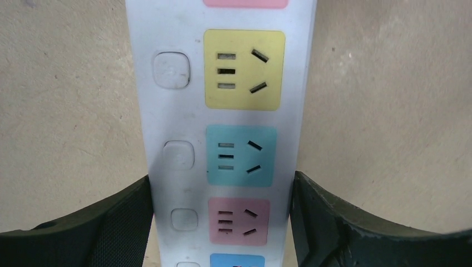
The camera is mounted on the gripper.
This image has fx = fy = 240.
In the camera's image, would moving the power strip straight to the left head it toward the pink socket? No
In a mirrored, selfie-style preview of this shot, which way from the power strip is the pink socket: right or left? Left
